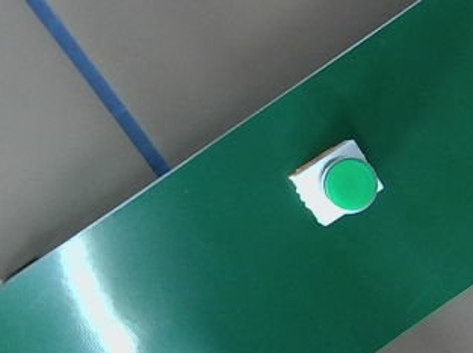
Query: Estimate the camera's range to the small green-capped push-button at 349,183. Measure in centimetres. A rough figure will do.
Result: Maybe 36 centimetres.
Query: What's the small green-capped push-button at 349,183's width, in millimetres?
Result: I'd put it at 27 millimetres.
